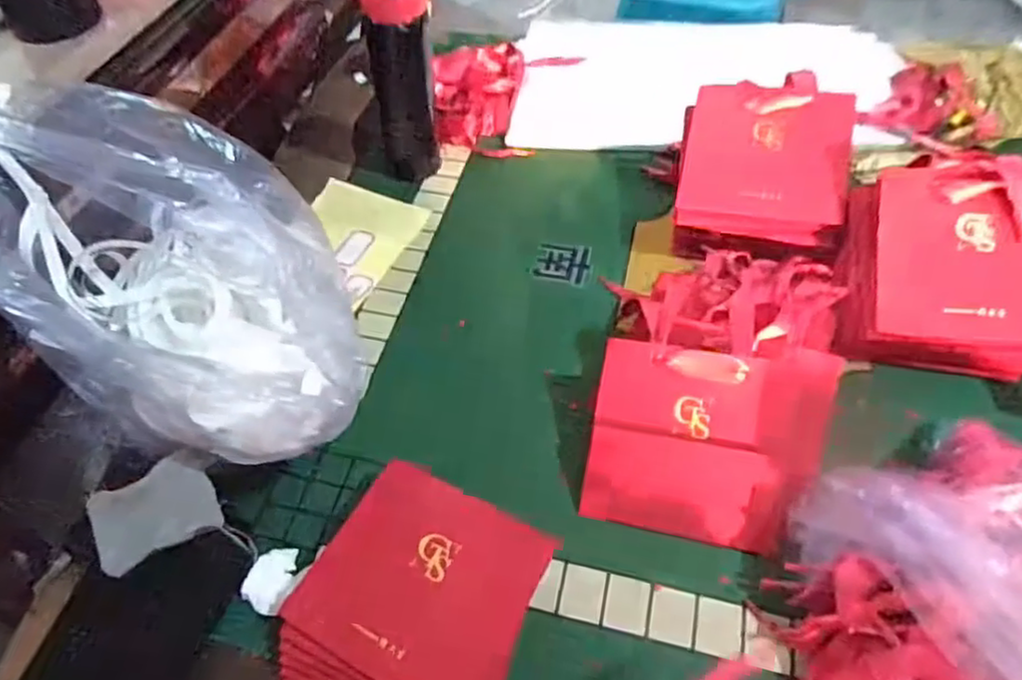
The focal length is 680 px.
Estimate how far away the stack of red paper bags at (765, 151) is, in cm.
62.8
